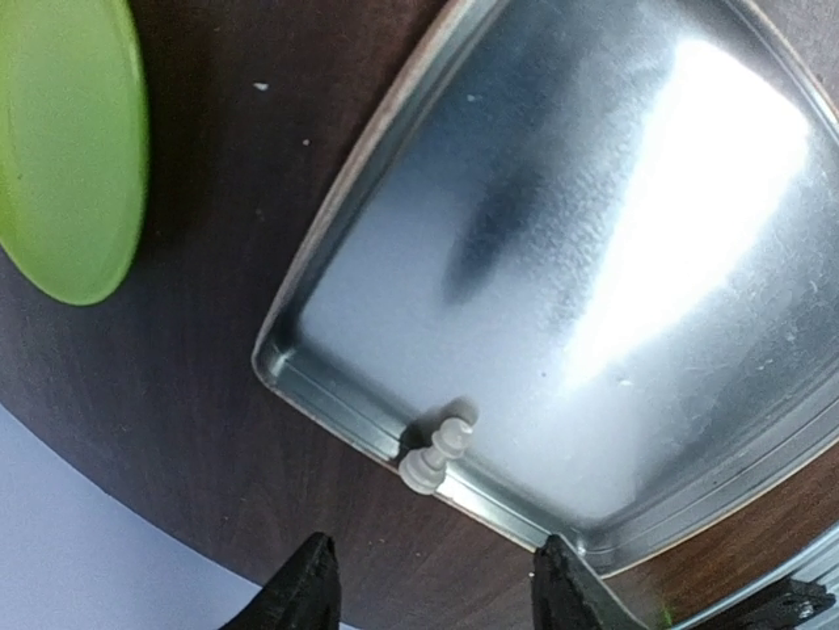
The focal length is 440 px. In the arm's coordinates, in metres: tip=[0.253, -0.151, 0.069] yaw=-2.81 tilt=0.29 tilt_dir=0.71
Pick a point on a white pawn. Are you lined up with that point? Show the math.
White pawn: pixel (424, 465)
Where the gripper would land: (483, 403)
Gap right in the picture ≈ -0.016 m
Gap up in the picture ≈ -0.018 m
Picture right, in the arm's axes = (cos(yaw), sin(yaw)) = (cos(-2.81), sin(-2.81)) = (-0.946, -0.326)
Picture up, in the arm's axes = (-sin(yaw), cos(yaw)) = (0.326, -0.946)
Move = gap right · picture right + gap up · picture up = -0.016 · (-0.946, -0.326) + (-0.018) · (0.326, -0.946) = (0.009, 0.022) m
New position = tip + move = (0.253, -0.151) + (0.009, 0.022) = (0.262, -0.129) m
Distance to move = √(0.009² + 0.022²) = 0.024 m
Lined up (within 0.02 m)? 0.024 ≥ 0.02, so no
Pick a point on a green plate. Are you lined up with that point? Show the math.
Green plate: pixel (74, 127)
Where the gripper would land: (483, 403)
Gap right in the picture ≈ -0.153 m
Gap up in the picture ≈ 0.099 m
Picture right, in the arm's axes = (cos(yaw), sin(yaw)) = (cos(-2.81), sin(-2.81)) = (-0.946, -0.326)
Picture up, in the arm's axes = (-sin(yaw), cos(yaw)) = (0.326, -0.946)
Move = gap right · picture right + gap up · picture up = -0.153 · (-0.946, -0.326) + 0.099 · (0.326, -0.946) = (0.177, -0.044) m
New position = tip + move = (0.253, -0.151) + (0.177, -0.044) = (0.430, -0.195) m
Distance to move = √(0.177² + (-0.044)²) = 0.182 m
Lined up (within 0.02 m)? 0.182 ≥ 0.02, so no
